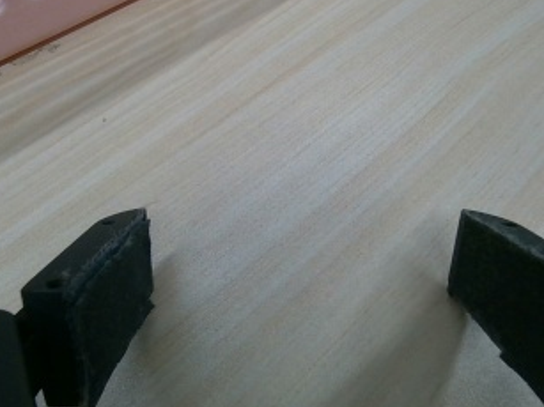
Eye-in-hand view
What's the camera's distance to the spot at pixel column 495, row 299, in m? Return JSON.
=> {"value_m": 0.079}
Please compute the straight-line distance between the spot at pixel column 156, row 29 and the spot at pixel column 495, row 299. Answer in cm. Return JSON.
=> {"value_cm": 14.9}
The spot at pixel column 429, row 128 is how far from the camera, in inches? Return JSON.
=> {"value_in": 5.2}
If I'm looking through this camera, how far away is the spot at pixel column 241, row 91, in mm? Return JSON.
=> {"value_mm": 139}
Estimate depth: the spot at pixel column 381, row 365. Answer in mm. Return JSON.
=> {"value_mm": 95}
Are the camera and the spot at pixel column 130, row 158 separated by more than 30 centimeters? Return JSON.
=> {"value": false}
